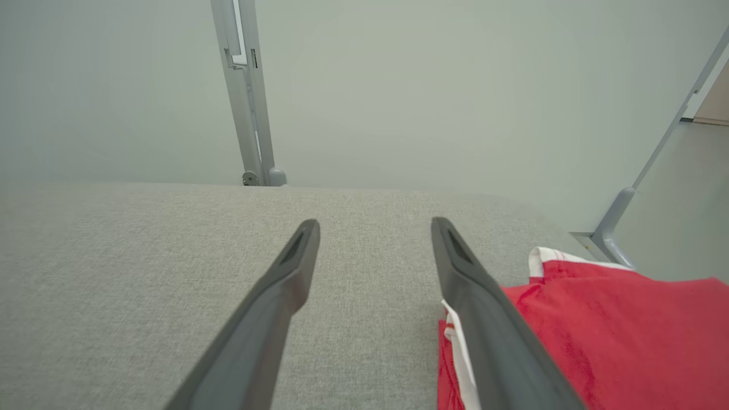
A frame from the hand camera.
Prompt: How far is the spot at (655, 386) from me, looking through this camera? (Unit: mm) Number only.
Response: 150

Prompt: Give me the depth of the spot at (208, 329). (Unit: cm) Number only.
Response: 20.2

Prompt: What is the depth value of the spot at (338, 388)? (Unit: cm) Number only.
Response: 17.8

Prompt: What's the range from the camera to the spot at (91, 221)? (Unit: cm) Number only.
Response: 29.5

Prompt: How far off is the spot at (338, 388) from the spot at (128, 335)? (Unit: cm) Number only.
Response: 15.2

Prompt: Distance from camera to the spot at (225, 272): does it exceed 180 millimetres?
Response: yep

